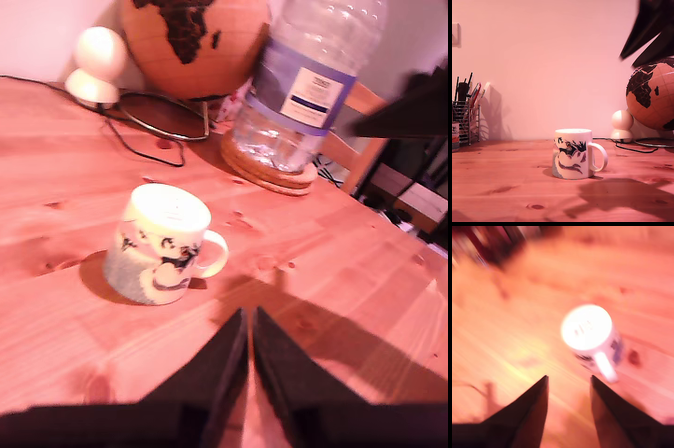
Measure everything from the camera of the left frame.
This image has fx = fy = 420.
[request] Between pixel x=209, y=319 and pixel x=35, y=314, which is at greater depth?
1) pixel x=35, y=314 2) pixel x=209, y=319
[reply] 2)
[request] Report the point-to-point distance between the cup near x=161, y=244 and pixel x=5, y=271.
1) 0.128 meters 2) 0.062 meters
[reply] 1)
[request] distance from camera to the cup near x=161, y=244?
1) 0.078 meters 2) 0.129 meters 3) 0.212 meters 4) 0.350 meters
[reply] 4)
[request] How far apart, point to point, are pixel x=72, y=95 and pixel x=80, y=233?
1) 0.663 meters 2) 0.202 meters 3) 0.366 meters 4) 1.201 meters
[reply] 3)
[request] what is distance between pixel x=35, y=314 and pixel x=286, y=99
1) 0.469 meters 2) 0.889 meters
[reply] 1)
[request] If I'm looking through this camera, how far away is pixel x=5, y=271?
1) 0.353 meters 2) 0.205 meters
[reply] 1)
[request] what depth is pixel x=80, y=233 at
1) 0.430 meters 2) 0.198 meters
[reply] 1)
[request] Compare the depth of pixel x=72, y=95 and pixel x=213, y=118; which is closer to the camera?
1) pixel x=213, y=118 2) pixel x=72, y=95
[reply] 2)
